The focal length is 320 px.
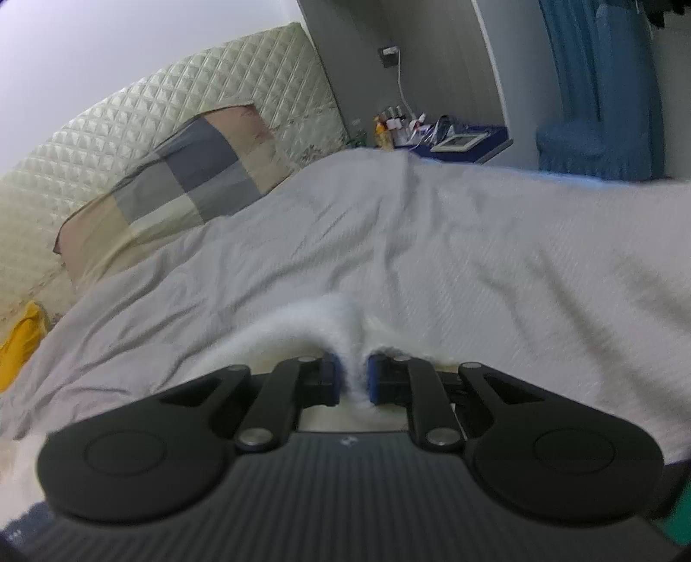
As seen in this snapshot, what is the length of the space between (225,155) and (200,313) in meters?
0.538

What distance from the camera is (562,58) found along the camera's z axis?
1.055 m

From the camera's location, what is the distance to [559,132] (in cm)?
101.7

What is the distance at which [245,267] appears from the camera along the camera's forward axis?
447mm

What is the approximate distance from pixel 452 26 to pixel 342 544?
1.332 m

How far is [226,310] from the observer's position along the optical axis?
0.373 m

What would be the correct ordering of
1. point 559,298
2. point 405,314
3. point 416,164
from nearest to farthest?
point 559,298 → point 405,314 → point 416,164

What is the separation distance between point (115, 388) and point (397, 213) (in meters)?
0.447

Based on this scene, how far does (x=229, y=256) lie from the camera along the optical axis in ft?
1.631

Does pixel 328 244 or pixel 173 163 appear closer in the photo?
pixel 328 244

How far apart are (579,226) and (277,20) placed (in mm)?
1250

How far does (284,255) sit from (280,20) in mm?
1072

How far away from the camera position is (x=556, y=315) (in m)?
0.168

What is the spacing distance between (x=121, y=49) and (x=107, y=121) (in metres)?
0.299

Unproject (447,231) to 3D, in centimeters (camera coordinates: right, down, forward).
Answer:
(10.2, -4.1, 32.9)

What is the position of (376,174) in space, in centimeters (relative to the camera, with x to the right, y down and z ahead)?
(4.2, -16.3, 52.9)

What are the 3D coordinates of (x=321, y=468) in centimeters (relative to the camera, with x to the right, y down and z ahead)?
(-0.5, 3.5, 4.9)

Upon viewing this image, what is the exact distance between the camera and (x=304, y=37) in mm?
896

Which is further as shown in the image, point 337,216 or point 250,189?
point 250,189

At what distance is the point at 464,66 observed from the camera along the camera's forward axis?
97.8 centimetres

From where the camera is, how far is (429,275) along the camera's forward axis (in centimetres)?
28.1

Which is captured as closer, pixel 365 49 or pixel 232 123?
pixel 232 123

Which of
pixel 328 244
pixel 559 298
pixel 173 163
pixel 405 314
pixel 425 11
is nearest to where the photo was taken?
pixel 559 298
